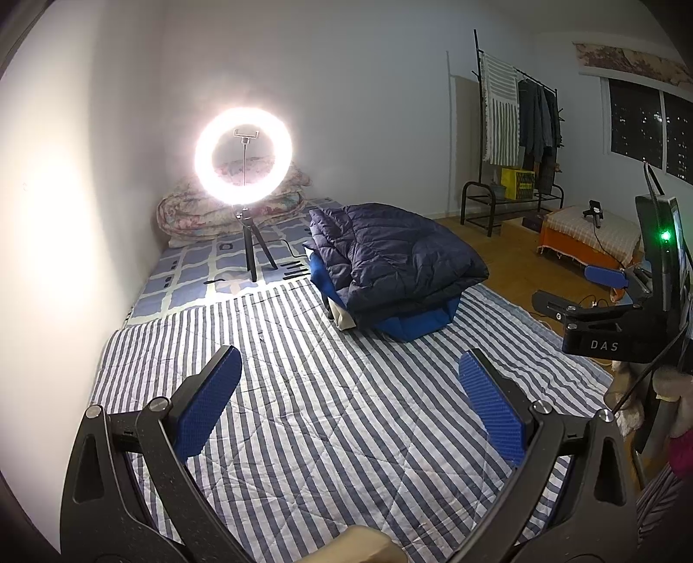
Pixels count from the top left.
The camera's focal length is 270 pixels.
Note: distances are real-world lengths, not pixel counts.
Q: How long would a straight line from the spot at pixel (519, 139) to the spot at pixel (282, 495) be?
A: 286.8 cm
Q: At which pixel can you see the folded dark navy puffer coat, and how far away, in centimetres?
A: (399, 260), 49.0 cm
Q: Where in the image do you see the striped quilt, and how far from the camera (in centimetres)?
A: (312, 390), 41.2 cm
Q: What's the camera's distance to the spot at pixel (518, 255)?
A: 155.4 cm
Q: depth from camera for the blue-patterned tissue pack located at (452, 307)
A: There isn't a blue-patterned tissue pack in this view.
